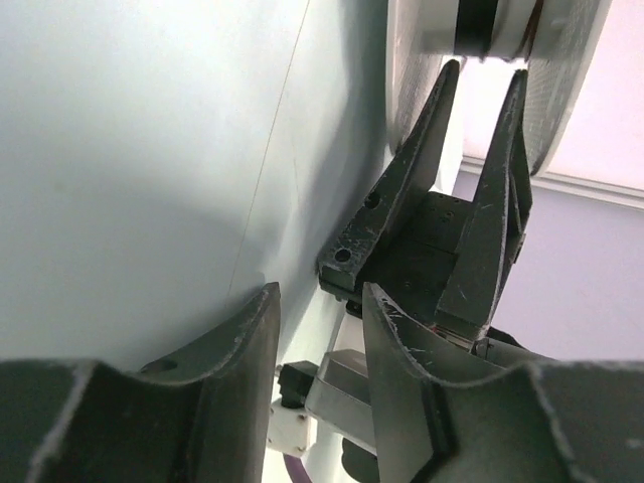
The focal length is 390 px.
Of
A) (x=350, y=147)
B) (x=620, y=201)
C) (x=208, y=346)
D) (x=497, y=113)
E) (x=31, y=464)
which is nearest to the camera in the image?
(x=31, y=464)

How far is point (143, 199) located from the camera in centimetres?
8.3

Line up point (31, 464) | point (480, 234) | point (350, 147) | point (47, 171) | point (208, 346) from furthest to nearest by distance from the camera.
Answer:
point (350, 147)
point (480, 234)
point (208, 346)
point (47, 171)
point (31, 464)

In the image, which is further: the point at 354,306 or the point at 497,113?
the point at 497,113

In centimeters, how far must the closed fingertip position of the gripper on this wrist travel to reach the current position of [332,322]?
12.1

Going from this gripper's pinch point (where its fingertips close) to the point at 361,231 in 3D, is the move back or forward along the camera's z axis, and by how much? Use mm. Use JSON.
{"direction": "forward", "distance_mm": 47}

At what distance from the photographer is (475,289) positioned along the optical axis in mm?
168

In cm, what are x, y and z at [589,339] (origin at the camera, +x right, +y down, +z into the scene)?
(48.8, 17.6, 72.1)

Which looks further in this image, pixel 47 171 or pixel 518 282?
pixel 518 282

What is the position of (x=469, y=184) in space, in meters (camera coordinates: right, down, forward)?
(0.298, -0.124, 0.811)

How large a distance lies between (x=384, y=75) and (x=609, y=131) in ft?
1.540

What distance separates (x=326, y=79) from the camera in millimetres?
150

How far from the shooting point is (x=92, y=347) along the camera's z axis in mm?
82

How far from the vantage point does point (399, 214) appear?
0.669ft

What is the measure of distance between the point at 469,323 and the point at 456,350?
83 millimetres

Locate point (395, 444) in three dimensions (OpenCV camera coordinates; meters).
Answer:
(0.015, 0.042, 0.082)

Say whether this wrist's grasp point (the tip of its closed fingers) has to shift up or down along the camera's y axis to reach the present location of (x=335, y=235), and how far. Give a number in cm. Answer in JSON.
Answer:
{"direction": "up", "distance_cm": 2.2}

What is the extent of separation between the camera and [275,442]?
0.531 ft

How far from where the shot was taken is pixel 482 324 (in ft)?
0.524

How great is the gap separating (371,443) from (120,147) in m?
0.125

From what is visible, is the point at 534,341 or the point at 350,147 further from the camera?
the point at 534,341

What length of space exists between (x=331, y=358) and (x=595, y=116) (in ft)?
1.731

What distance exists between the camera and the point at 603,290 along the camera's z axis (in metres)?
0.721

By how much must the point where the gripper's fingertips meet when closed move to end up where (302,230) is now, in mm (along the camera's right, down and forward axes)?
(-8, -24, 22)

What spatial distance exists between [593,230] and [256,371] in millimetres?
828

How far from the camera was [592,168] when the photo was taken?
0.675 metres

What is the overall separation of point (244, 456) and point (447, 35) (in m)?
0.208
